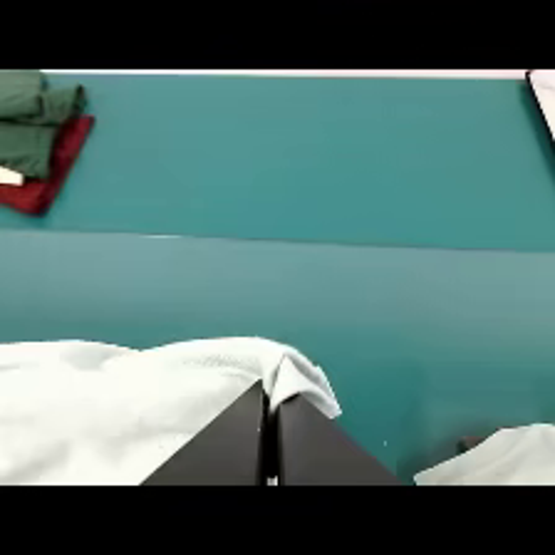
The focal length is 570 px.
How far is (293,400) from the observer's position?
149 millimetres

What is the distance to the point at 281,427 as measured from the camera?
13.7cm

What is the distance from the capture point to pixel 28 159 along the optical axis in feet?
2.70

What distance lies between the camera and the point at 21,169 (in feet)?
2.67

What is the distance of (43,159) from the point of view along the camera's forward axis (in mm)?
819

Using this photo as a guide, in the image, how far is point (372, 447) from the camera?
0.60 m

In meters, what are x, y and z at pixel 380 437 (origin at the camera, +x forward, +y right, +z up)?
(0.607, 0.149, -0.138)

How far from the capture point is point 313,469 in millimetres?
109

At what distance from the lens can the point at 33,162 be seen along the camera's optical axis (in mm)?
819

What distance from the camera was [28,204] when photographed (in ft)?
2.62
